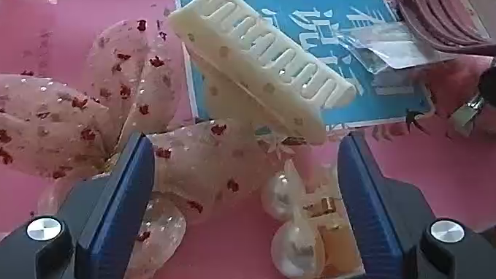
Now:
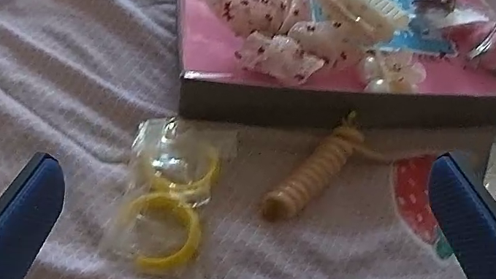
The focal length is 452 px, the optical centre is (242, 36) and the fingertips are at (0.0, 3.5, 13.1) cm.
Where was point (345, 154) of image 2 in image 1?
out of view
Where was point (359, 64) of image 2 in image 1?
[266, 188]
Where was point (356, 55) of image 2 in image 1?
[261, 167]
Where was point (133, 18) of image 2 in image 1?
out of view
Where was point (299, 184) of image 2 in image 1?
out of view
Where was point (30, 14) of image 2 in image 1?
out of view
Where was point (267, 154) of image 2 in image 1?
out of view
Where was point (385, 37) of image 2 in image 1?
[310, 133]
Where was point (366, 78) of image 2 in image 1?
[277, 212]
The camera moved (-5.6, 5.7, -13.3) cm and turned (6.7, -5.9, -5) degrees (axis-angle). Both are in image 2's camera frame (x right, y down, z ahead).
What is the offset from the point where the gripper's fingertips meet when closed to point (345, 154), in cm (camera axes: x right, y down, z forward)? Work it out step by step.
Match in image 1: out of view, so can't triangulate
Estimated depth ≈ 23.2 cm
Right of the camera ≈ 5.5 cm
Down from the camera ≈ 6.3 cm
Offset = (right, down, depth) - fingertips = (5.5, 6.3, 23.2) - (0.0, 3.5, 13.1) = (5.5, 2.8, 10.1) cm
Between the fingers? no
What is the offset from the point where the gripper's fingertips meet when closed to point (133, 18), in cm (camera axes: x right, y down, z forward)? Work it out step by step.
Match in image 1: out of view, so can't triangulate
Estimated depth ≈ 28.2 cm
Right of the camera ≈ -7.0 cm
Down from the camera ≈ -1.2 cm
Offset = (right, down, depth) - fingertips = (-7.0, -1.2, 28.2) - (0.0, 3.5, 13.1) = (-7.0, -4.7, 15.1) cm
Between the fingers? no
